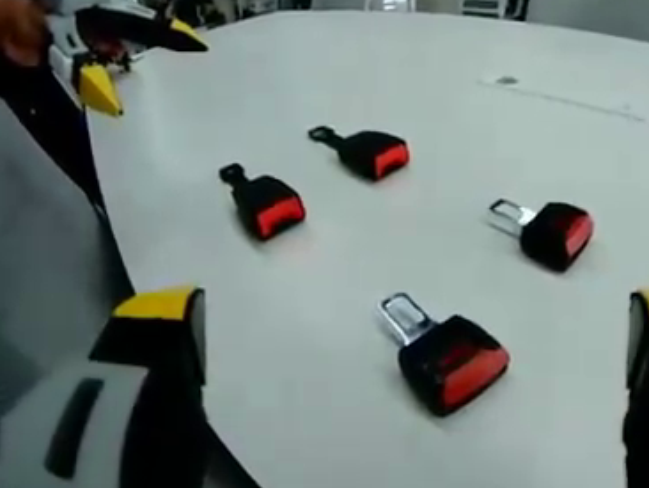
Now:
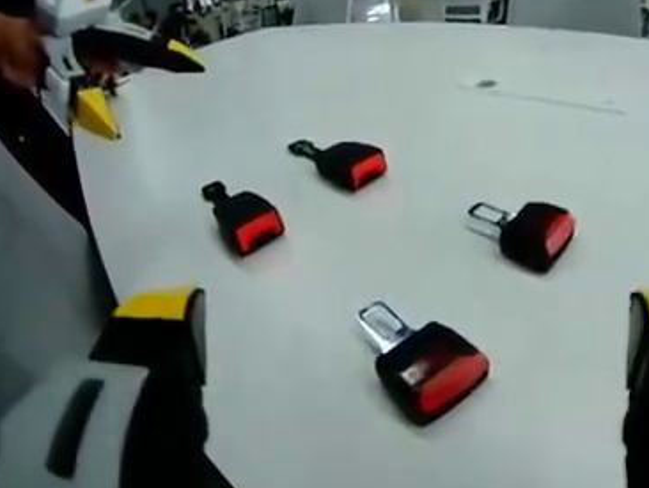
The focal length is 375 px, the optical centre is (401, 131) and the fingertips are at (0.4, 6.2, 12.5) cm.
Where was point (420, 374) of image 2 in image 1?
[442, 366]
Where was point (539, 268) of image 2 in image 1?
[558, 267]
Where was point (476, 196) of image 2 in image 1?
[497, 192]
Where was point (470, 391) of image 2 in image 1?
[490, 385]
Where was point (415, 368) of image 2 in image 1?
[438, 360]
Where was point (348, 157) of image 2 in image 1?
[371, 146]
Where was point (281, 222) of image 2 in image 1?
[302, 208]
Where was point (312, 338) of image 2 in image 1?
[333, 327]
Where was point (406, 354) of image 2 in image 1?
[429, 346]
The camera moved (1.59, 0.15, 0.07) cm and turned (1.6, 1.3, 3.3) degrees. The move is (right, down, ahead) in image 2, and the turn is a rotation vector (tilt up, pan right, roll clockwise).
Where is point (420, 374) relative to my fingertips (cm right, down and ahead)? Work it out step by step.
Match in image 1: (442, 366)
Lens distortion: too large to triangulate
Estimated depth ≈ 16.2 cm
Right of the camera ≈ 0.9 cm
Down from the camera ≈ 12.3 cm
Offset = (right, down, depth) − fingertips = (0.9, 12.3, 16.2) − (0.4, 6.2, 12.5) = (0.5, 6.1, 3.7) cm
Would the fingertips close on that exact spot? no
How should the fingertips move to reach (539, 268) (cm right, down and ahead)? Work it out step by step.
Match in image 1: (558, 267)
Lens distortion: too large to triangulate
Estimated depth ≈ 24.6 cm
Right of the camera ≈ 10.0 cm
Down from the camera ≈ 9.9 cm
Offset = (right, down, depth) − fingertips = (10.0, 9.9, 24.6) − (0.4, 6.2, 12.5) = (9.6, 3.7, 12.1) cm
Would the fingertips close on that exact spot? no
